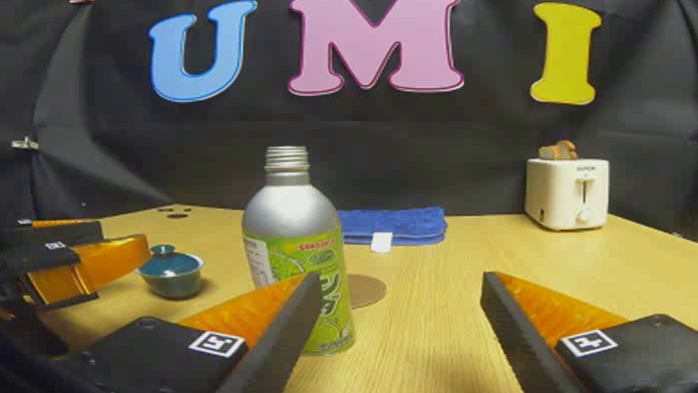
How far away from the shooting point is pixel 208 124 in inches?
27.95

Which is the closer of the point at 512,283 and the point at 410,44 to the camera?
the point at 512,283

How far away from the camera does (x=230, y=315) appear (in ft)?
0.37

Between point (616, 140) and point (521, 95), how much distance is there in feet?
0.84

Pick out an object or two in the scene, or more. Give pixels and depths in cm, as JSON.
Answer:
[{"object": "bottle", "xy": [294, 244], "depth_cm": 18.5}, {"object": "teacup", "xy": [170, 271], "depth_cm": 30.7}, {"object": "white toaster", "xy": [567, 192], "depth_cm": 44.8}, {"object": "coaster", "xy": [365, 290], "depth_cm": 37.0}]

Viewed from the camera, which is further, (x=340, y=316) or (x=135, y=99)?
(x=135, y=99)

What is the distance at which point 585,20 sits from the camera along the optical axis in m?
0.44

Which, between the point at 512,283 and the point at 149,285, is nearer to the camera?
the point at 512,283

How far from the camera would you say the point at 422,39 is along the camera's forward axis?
56.1cm

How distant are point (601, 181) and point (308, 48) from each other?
65.1cm

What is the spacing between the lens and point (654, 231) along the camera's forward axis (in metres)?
0.37

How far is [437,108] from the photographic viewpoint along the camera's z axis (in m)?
0.61

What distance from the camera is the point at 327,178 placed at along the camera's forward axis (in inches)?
28.07

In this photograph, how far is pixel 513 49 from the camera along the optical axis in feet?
1.72

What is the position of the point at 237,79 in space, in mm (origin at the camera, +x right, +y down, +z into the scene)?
(-271, -295, 665)

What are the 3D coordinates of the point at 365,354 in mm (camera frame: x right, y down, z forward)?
(8, 152, 239)

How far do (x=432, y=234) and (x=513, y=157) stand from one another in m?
0.28

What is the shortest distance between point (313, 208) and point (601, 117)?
675 mm
